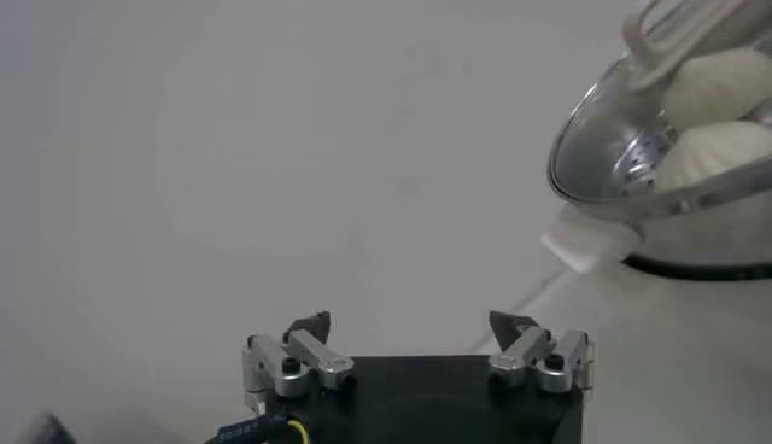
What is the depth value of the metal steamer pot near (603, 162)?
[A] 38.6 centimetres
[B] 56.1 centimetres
A
